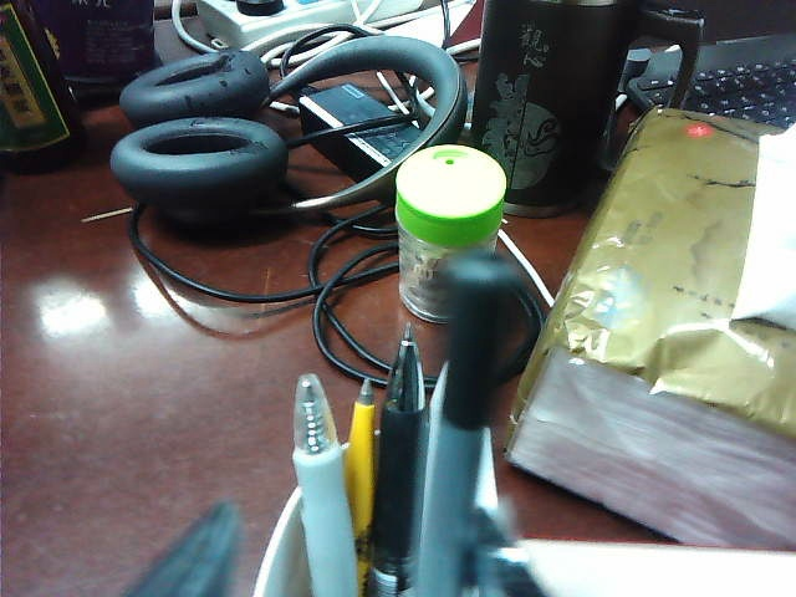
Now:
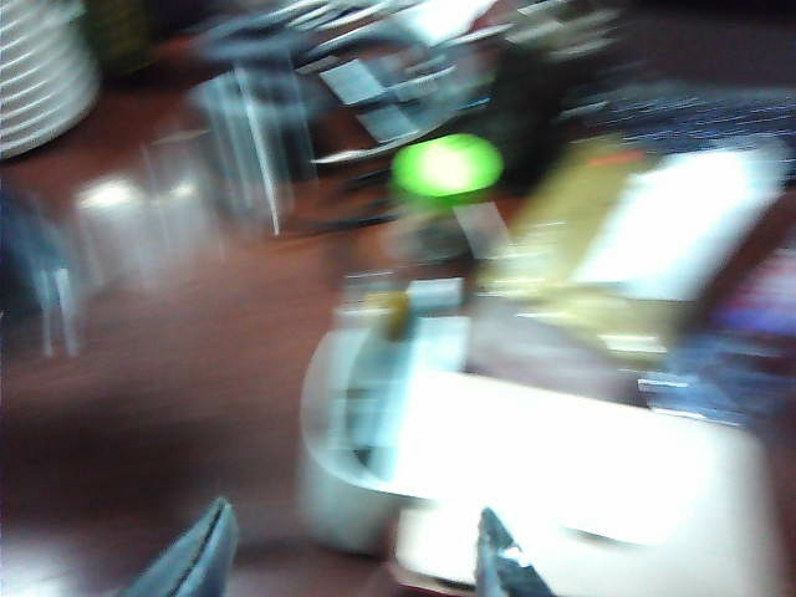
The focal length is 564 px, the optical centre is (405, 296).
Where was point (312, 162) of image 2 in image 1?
[296, 209]
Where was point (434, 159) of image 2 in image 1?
[449, 168]
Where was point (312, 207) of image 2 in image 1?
[299, 266]
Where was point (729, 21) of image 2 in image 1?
out of view
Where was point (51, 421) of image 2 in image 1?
out of view
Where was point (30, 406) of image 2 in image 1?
out of view
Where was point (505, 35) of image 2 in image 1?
out of view
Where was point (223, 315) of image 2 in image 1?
[170, 443]
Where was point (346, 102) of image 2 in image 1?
[332, 129]
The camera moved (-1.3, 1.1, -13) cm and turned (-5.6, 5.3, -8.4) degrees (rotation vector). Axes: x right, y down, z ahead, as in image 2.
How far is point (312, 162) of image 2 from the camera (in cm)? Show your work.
In image 1: (296, 209)
Lens distortion: small
With the camera's turn undone = (296, 209) rotated by (5.6, -5.3, 8.4) degrees = (257, 129)
Shift in x = 257 - 312 = -55 px
Pixels from centre = 257 - 405 = -148 px
Depth = (focal length * move right - pixels from centre * move ahead) / shift = (564 * (-1.3) - (-148) * (-13)) / (-55) = (-733.2 - 1924) / (-55) = -2657.2 / (-55) = 48.3 cm
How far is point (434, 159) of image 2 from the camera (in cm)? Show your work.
In image 1: (449, 168)
Lens distortion: small
With the camera's turn undone = (449, 168) rotated by (5.6, -5.3, 8.4) degrees = (420, 114)
Shift in y = 114 - 159 = -45 px
Pixels from centre = 114 - 296 = -182 px
Depth = (focal length * move down - pixels from centre * move ahead) / shift = (564 * 1.1 - (-182) * (-13)) / (-45) = (620.4 - 2366) / (-45) = -1745.6 / (-45) = 38.8 cm
